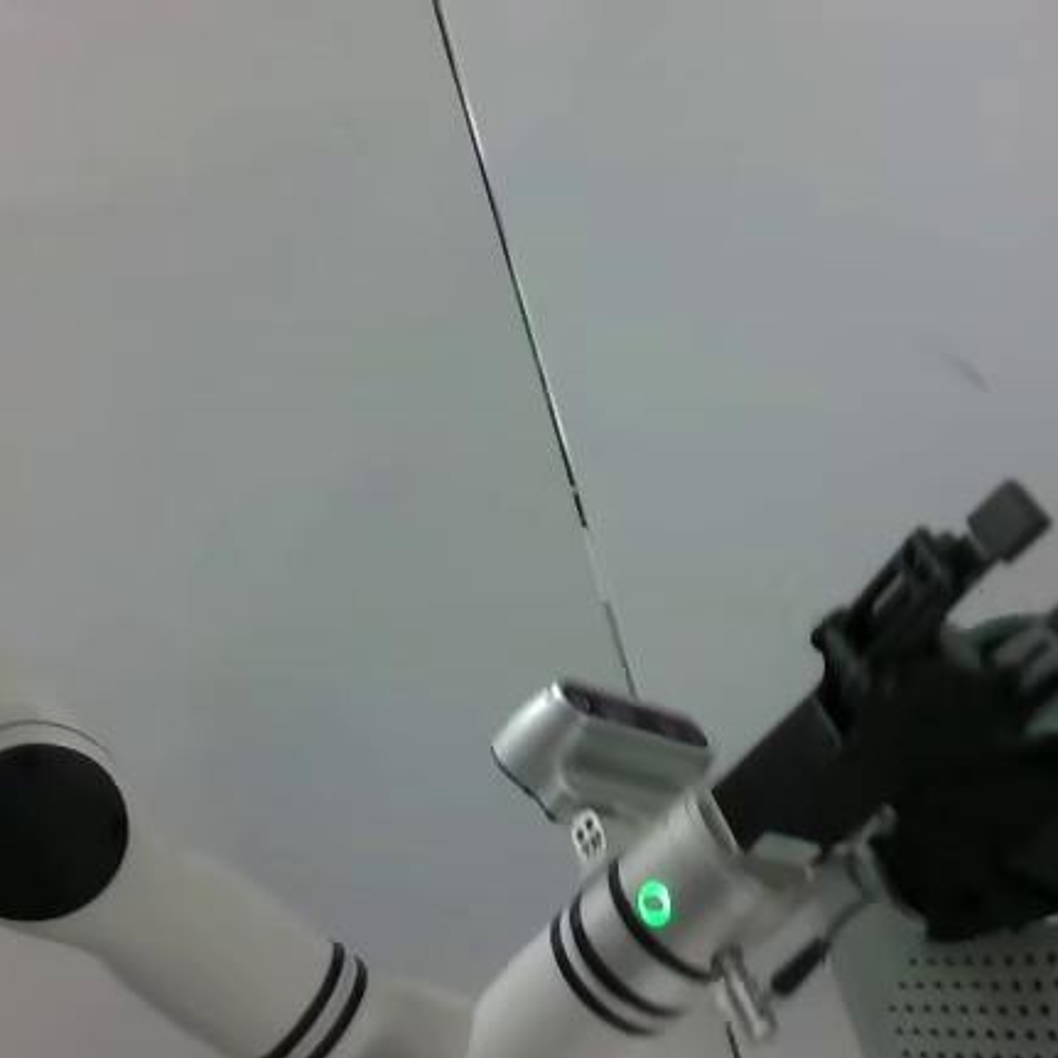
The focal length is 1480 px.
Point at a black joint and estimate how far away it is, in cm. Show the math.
Location: (35, 816)
Edge pixels: (33, 745), (33, 919)
Size in pixels = 919 - 745 = 174 px
Physical size ≈ 5.6 cm
Distance from the camera = focal length · physical size / size in pixels = 1480 · 5.6 / 174 = 47.6 cm
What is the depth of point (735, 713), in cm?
83.3
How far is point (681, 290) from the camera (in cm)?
85.7
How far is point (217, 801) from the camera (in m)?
0.804
